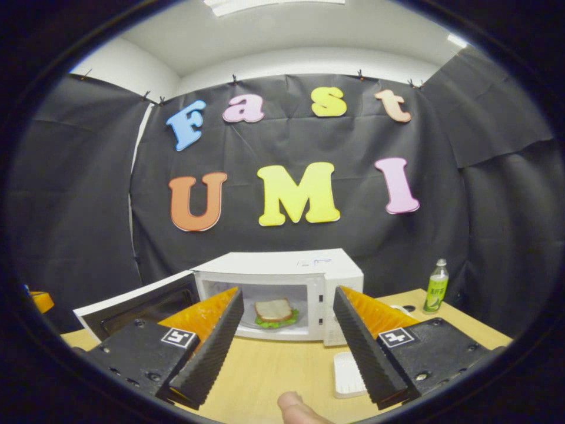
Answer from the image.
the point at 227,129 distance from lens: 35 inches
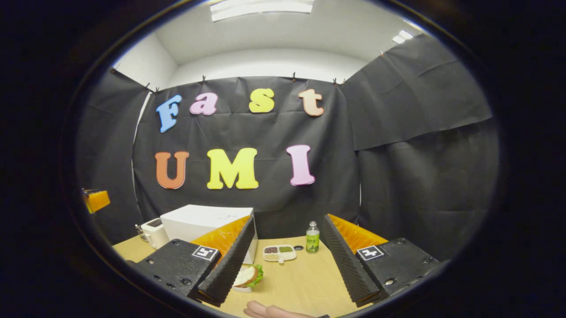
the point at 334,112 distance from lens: 41 inches
